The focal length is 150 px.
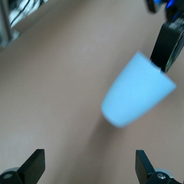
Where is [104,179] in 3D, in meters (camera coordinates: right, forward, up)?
(0.037, 0.439, -0.254)

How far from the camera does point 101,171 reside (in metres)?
0.45

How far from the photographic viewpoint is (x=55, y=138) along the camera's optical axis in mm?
448

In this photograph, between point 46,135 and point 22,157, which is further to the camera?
point 46,135

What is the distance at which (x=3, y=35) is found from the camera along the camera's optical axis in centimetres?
45.8

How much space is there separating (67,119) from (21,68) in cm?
21.8

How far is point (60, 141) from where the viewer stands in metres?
0.45

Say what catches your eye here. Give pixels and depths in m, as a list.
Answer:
- cup (136, 90): 0.262 m

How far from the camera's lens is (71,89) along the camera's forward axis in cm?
52.5

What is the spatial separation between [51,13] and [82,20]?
0.413ft

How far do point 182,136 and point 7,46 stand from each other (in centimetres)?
71.3

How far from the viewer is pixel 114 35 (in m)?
0.69

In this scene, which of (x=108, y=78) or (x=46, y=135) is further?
(x=108, y=78)

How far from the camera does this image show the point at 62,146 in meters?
0.45

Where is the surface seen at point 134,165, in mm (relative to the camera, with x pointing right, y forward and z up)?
(136, 480, -235)

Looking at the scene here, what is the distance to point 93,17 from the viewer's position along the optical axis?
69.3cm

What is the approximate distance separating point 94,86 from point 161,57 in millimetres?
281

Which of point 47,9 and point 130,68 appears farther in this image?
point 47,9
